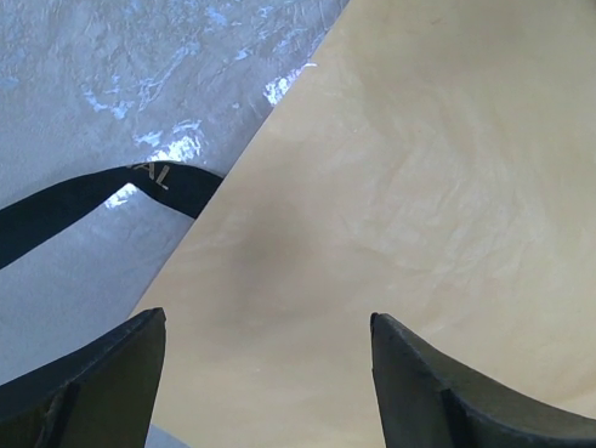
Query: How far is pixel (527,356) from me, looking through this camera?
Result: The camera sees pixel (527,356) at a depth of 236 millimeters.
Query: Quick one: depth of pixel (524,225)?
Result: The camera is separated from pixel (524,225) by 225 millimeters.
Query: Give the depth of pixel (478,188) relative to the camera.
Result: The estimated depth of pixel (478,188) from the camera is 220 millimeters.
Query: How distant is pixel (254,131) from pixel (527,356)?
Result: The actual distance between pixel (527,356) and pixel (254,131) is close to 175 millimeters.
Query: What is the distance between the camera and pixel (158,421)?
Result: The depth of pixel (158,421) is 234 millimeters.
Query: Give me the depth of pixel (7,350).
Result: The range from the camera to pixel (7,350) is 224 millimeters.
